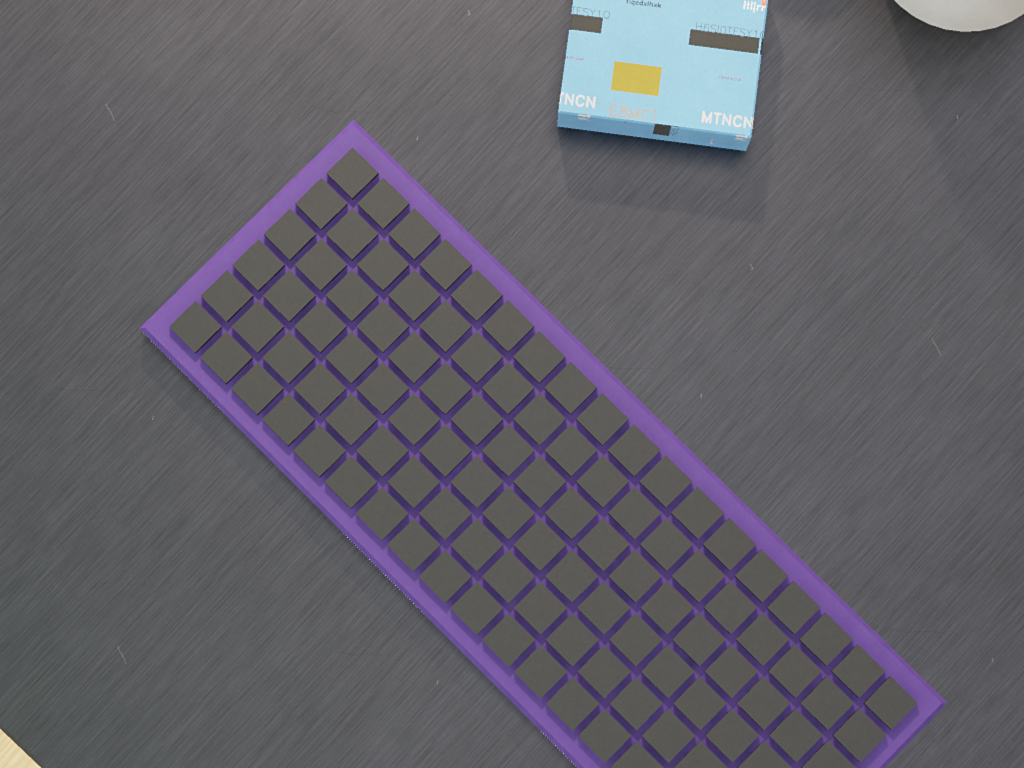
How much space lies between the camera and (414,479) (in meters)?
1.110

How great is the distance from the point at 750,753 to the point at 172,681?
248mm

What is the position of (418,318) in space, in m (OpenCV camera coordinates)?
(-0.040, -0.028, 1.122)

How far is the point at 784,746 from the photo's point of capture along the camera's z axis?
1095 millimetres

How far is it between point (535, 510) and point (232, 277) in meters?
0.165

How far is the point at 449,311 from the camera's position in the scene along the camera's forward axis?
111.9 cm

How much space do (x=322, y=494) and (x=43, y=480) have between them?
123 mm

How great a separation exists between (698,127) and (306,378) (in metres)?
0.200

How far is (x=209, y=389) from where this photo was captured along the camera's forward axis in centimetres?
111.8

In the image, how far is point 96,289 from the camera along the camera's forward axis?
44.79 inches

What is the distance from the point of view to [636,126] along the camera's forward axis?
3.697 ft

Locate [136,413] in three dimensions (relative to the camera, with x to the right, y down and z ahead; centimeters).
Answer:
(-16.3, 1.3, 113.1)

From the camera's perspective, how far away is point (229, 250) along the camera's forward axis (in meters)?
1.126

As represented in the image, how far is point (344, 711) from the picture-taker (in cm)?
111.4

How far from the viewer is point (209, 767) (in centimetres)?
111.1

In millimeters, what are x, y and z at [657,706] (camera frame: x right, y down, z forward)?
(61, 136, 1098)

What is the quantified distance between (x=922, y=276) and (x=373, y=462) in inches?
9.98

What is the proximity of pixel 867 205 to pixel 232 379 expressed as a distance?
0.943ft
